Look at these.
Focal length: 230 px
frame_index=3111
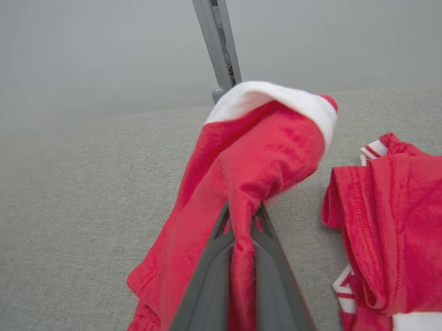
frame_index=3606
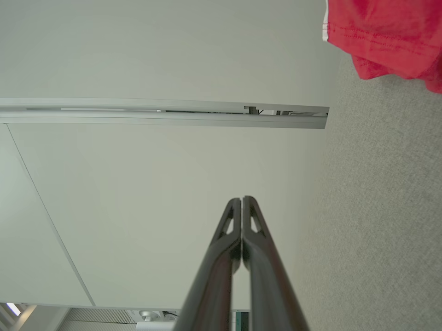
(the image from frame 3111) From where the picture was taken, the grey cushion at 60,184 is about 14 inches away.
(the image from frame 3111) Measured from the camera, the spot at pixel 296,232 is 7 inches away.
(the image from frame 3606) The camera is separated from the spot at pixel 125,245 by 36 inches.
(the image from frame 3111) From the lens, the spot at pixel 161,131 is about 15 inches away.
